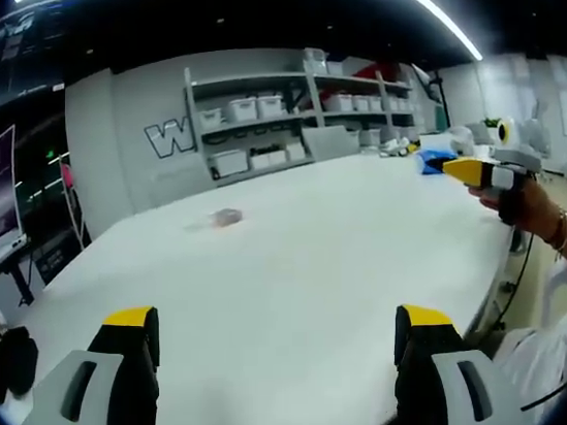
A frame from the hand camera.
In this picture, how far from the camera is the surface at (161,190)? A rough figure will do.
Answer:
55 inches
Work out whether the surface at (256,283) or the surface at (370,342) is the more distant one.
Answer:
The surface at (256,283)
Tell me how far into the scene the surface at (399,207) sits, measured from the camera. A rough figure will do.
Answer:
14 inches
